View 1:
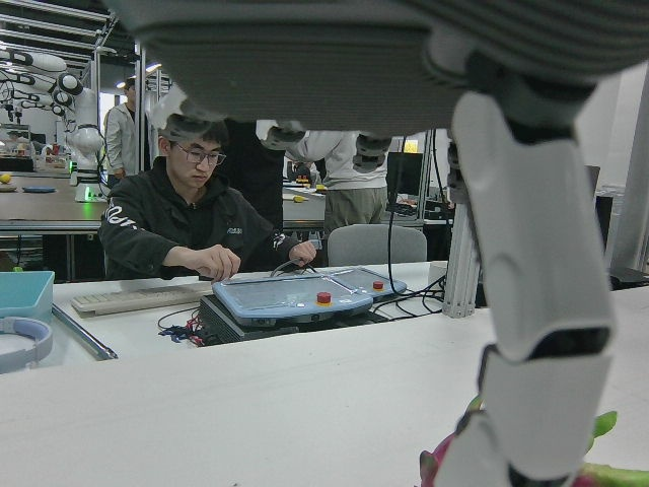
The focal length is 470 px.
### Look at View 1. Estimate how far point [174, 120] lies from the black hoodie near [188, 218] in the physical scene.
138.5 cm

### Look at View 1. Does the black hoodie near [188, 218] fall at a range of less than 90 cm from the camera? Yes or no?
no

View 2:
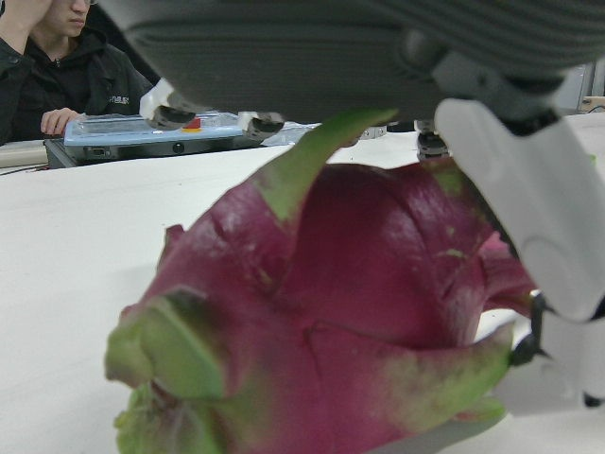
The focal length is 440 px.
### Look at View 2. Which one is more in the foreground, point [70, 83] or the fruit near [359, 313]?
the fruit near [359, 313]

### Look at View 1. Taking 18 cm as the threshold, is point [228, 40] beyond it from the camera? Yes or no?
no

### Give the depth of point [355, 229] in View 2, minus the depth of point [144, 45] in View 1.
4.2 cm

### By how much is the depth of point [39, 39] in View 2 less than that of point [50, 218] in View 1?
106.0 cm

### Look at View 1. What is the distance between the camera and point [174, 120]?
15.4 cm

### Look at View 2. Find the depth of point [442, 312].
12.1 cm

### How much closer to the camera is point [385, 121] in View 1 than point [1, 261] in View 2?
19.4 cm

